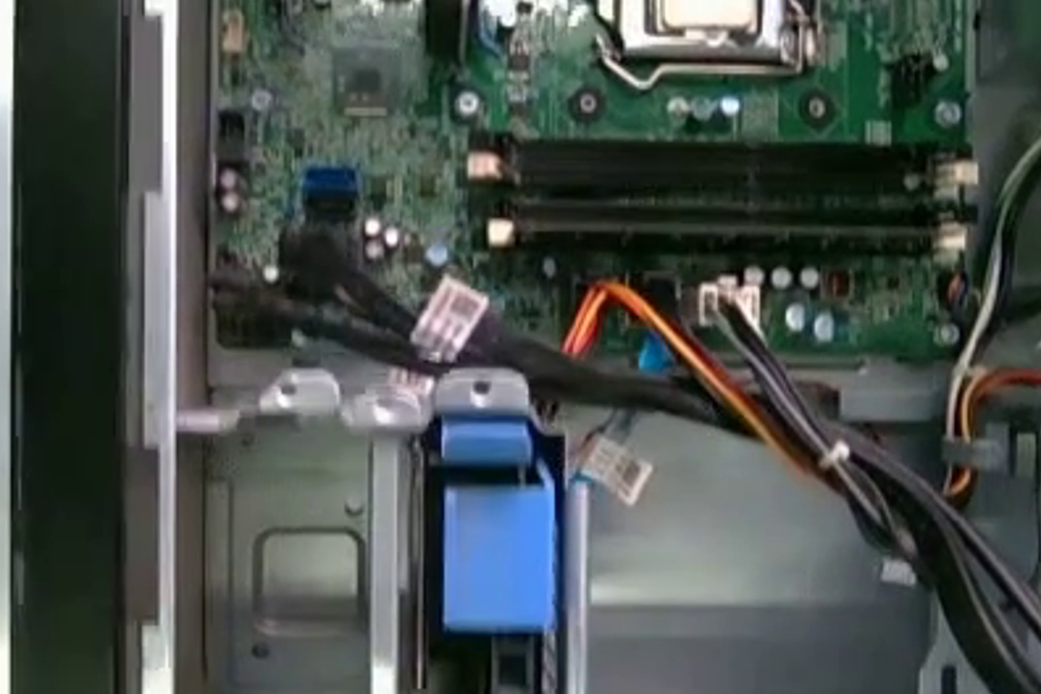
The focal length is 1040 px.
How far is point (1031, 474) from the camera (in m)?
0.294
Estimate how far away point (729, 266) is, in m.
0.331
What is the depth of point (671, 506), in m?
0.355
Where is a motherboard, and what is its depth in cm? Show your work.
Pixel: (571, 24)
Opposite edges: (219, 61), (968, 61)
Size in pixels = 968 - 219 = 749 px
Actual size ~ 24.4 cm
Depth = focal length * actual size / size in pixels = 1040 * 24.4 / 749 = 33.9 cm
